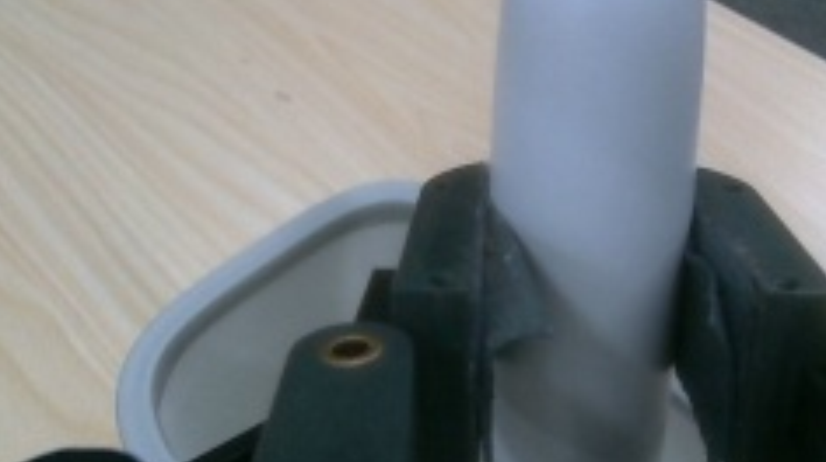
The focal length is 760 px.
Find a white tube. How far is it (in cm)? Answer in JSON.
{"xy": [600, 15], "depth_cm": 8.1}
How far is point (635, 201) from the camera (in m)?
0.09
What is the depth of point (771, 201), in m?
0.31
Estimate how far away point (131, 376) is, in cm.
12.9
